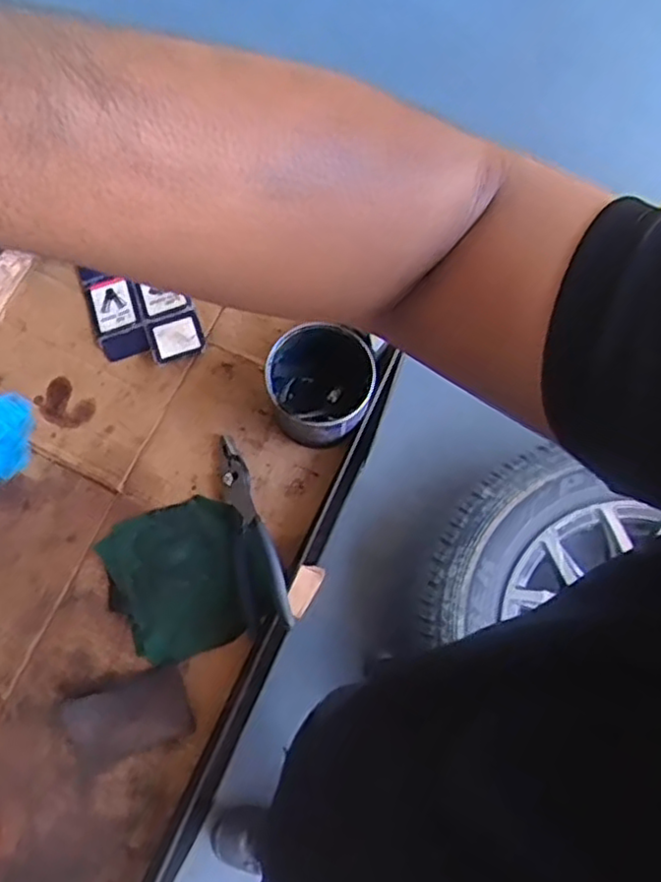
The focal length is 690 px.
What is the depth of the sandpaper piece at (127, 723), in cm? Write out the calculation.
Opposite edges: (68, 739), (187, 694)
Actual size ≈ 12.1 cm
Size in the image = √((187 - 68)² + (739 - 694)²) = 127 px
Distance = focal length × actual size / size in the image = 690 × 12.1 / 127 = 65.7 cm
